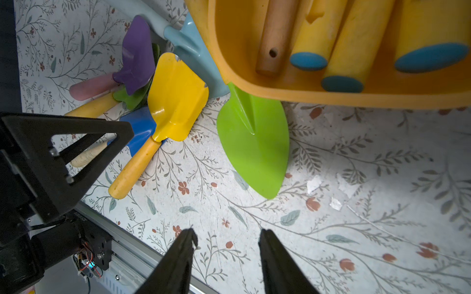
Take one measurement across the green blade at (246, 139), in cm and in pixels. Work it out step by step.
True span ≈ 7.7 cm
Opposite edges: (217, 130), (288, 153)
Span in pixels = √((288 − 217)² + (153 − 130)²) = 75 px
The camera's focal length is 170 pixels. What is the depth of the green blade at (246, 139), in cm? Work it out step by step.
Depth = focal length × true span ÷ span in pixels = 170 × 7.7 ÷ 75 = 17.5 cm
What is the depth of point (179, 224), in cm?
23.5
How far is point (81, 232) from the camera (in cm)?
33.2
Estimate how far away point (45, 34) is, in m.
0.339
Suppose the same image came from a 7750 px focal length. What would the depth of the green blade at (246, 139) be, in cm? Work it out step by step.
Depth = focal length × true span ÷ span in pixels = 7750 × 7.7 ÷ 75 = 795.7 cm
